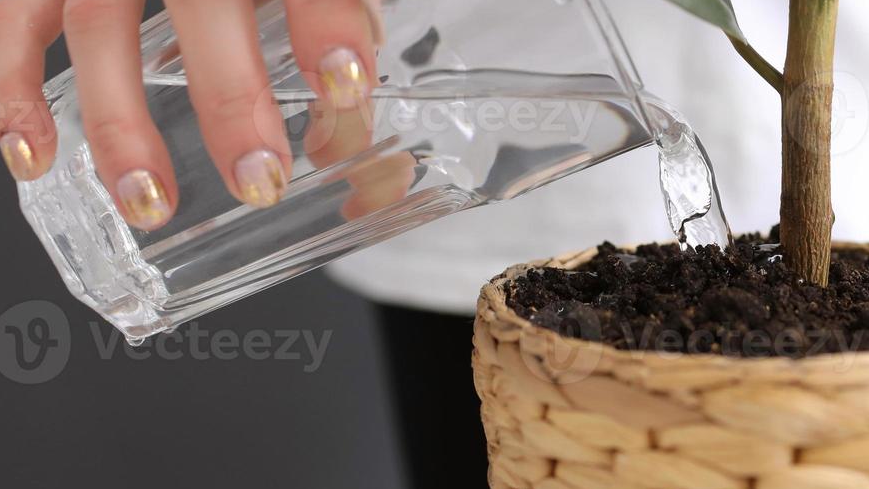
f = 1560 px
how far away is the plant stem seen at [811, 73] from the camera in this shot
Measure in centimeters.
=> 41.7
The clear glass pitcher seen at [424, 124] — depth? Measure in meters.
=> 0.447
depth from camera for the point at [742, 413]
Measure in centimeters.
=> 33.9
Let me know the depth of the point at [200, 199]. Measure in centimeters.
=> 45.6
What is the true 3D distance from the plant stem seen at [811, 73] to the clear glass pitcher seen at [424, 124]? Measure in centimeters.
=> 11.2
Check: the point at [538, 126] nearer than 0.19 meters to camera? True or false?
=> false
